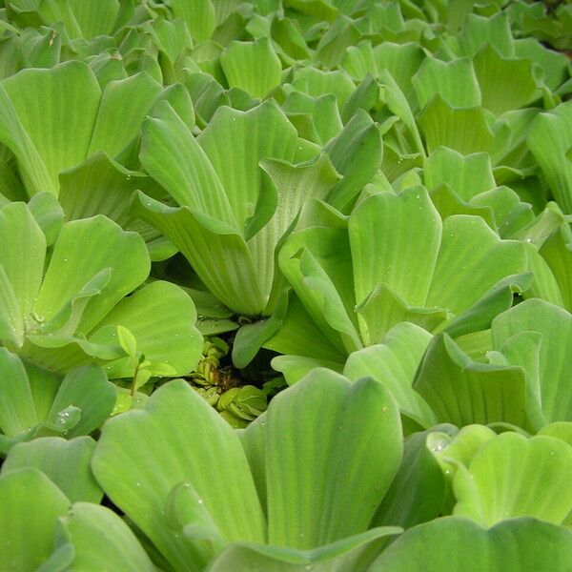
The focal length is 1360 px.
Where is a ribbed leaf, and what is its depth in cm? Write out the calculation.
Position in the image: (328, 458)
Edge pixels: (299, 547), (355, 383)
Span in the image = √((355 - 299)² + (547 - 383)²) = 173 px
Physical span ≈ 8.1 cm
Depth = focal length × physical span / span in the image = 1360 × 8.1 / 173 = 63.7 cm
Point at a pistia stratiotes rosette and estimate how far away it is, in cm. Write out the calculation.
Position in the image: (232, 196)
Edge pixels: (216, 112), (253, 355)
Span in the image = √((253 - 216)² + (355 - 112)²) = 246 px
Physical span ≈ 14.8 cm
Depth = focal length × physical span / span in the image = 1360 × 14.8 / 246 = 81.8 cm
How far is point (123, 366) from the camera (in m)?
0.741
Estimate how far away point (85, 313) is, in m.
0.771
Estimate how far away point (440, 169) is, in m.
0.944
